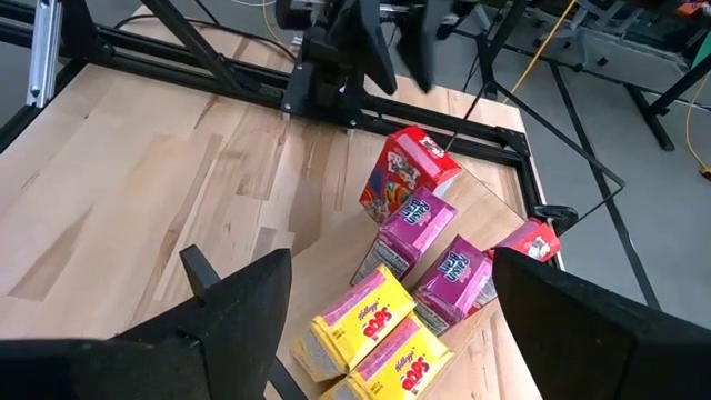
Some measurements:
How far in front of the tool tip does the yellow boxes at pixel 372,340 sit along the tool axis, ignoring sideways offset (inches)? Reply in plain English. 3.7 in forward.
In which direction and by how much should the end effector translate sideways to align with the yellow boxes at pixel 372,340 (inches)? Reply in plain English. 0.2 in left, roughly.
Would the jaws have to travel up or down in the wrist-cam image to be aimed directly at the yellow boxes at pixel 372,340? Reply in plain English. Move the hand down.
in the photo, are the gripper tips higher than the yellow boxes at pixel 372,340 Yes.
